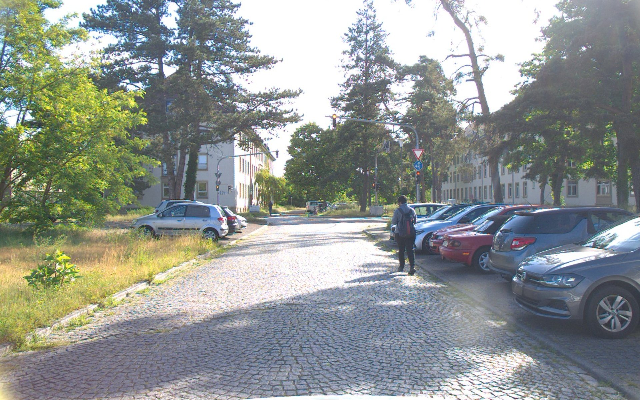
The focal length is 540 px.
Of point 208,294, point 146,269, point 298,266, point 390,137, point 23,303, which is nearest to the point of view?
point 23,303

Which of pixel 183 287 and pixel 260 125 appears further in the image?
pixel 260 125

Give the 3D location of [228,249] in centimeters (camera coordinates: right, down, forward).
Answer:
(-336, 176, 1868)

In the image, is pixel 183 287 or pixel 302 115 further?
pixel 302 115

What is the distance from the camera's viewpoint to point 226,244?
20905mm

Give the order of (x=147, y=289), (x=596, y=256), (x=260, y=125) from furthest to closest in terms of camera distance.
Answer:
(x=260, y=125) > (x=147, y=289) > (x=596, y=256)

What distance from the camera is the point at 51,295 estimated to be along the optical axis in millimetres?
7957

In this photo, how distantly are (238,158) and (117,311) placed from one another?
66.3 metres

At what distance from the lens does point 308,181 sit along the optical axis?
77.8 metres

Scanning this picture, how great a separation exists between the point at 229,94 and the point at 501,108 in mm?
22299

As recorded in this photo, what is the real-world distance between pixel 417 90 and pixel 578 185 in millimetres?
27096

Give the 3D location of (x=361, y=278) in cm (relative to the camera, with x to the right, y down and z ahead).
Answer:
(75, 159, 1097)

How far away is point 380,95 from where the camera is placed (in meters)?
67.8

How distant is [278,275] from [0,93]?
12.5 m

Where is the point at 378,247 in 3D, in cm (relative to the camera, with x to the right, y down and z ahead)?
(194, 175, 1956)

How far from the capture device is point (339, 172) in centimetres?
6261

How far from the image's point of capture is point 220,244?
19.4m

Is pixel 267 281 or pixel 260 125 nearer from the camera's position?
pixel 267 281

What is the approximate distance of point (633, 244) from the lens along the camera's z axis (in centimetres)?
676

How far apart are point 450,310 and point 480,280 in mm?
3233

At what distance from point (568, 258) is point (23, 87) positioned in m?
17.4

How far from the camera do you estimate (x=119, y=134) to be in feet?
61.7

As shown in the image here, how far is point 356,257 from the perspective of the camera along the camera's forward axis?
15.1m
